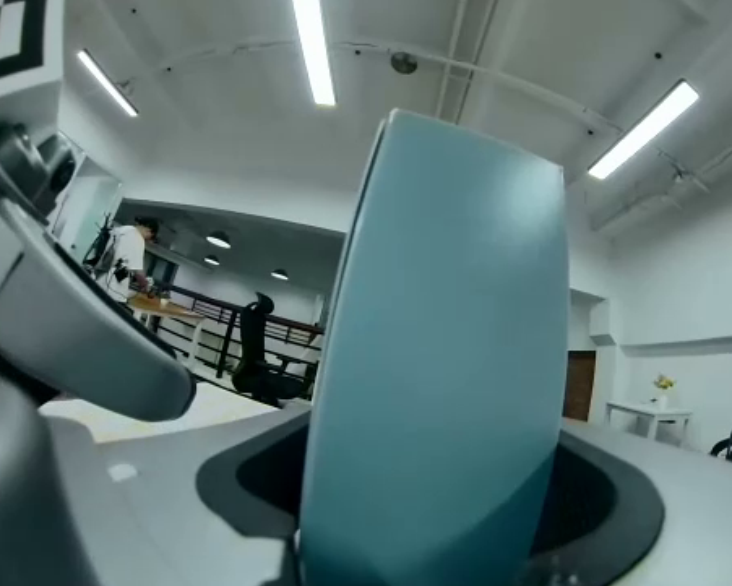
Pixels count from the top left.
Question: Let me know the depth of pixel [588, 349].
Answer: 2601 mm

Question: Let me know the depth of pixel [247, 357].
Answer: 1917 mm

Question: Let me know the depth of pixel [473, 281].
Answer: 62 mm

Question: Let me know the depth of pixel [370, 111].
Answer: 2555 mm

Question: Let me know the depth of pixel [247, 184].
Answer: 3067 mm

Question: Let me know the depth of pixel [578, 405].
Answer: 2541 mm

